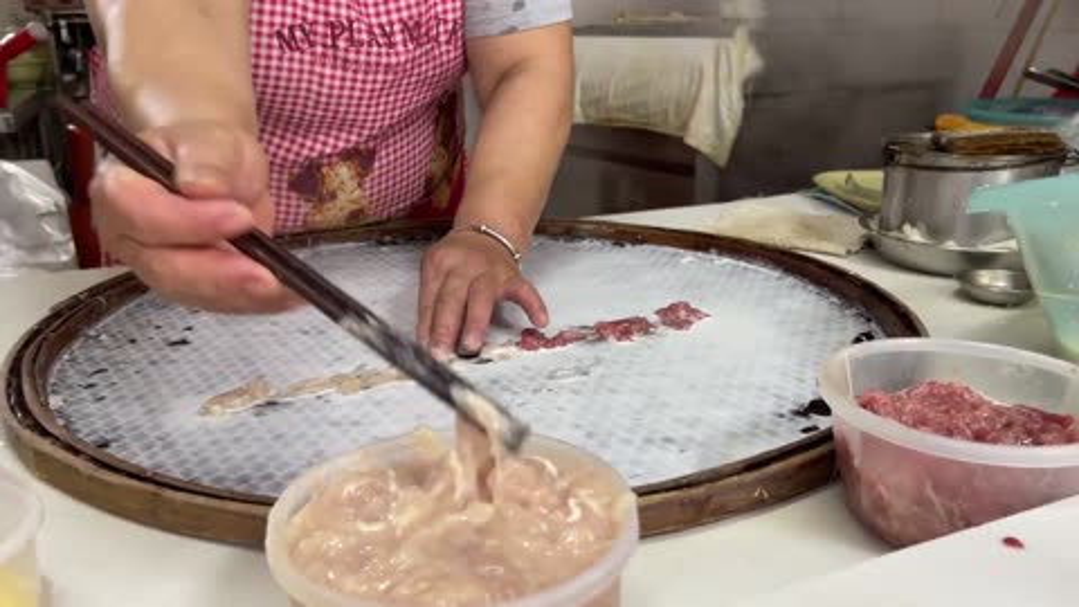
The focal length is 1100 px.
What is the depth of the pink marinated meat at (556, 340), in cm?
88.6
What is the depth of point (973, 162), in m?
1.06
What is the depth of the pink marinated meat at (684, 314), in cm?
92.7
